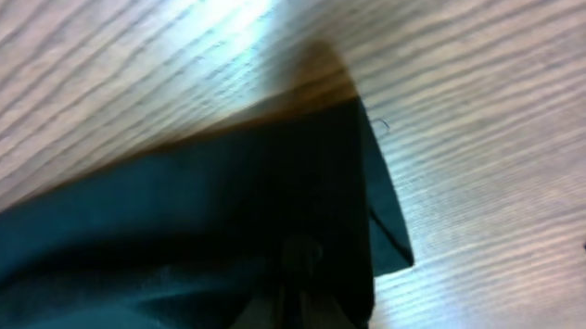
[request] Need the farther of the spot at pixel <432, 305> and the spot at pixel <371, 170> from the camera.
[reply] the spot at pixel <432, 305>
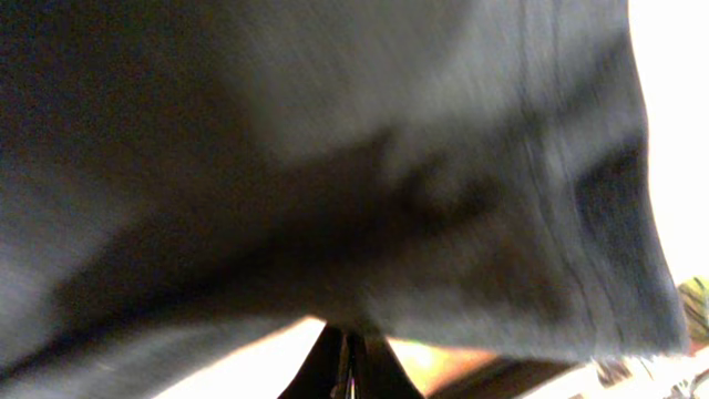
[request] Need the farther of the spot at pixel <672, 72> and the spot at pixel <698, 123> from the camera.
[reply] the spot at pixel <698, 123>
